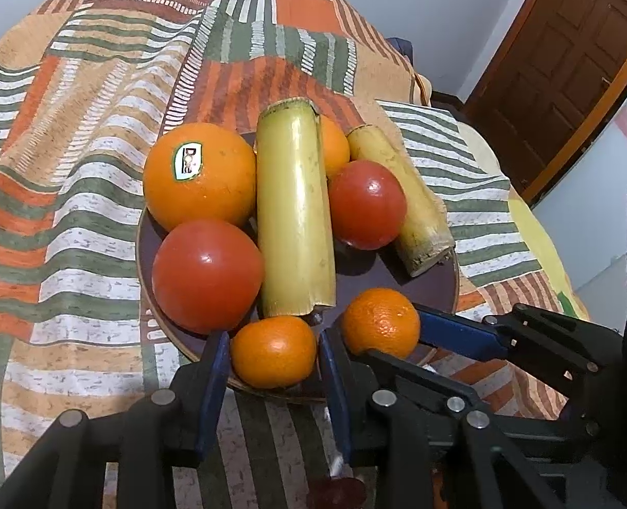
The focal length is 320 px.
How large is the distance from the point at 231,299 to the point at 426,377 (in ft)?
0.265

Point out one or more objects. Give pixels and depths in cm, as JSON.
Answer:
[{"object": "striped bedspread", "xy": [18, 233], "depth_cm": 13.5}, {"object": "mandarin", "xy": [274, 351], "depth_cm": 10.9}, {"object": "dark plate", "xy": [440, 280], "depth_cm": 18.6}]

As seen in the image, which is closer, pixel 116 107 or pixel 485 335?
pixel 485 335

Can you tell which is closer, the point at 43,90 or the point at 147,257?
the point at 147,257

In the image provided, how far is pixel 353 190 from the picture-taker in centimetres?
14.7

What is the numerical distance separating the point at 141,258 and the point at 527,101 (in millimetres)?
2120

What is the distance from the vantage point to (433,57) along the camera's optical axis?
1.546m

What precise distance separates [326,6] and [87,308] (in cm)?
58.6

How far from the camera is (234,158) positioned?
5.81 inches

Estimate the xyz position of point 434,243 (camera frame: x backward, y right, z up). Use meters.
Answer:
(-0.164, 0.066, 0.006)

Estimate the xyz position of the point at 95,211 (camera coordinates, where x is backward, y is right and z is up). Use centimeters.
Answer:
(-14.3, -11.9, 2.5)

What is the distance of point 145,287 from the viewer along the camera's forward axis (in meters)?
0.136

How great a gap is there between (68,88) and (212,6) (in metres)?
0.217

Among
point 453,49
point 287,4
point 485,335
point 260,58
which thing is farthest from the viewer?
point 453,49

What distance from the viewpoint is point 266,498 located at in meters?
0.106

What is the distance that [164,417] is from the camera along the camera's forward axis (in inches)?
2.57

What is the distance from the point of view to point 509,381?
17.8 cm

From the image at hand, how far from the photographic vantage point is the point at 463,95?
186.7 centimetres
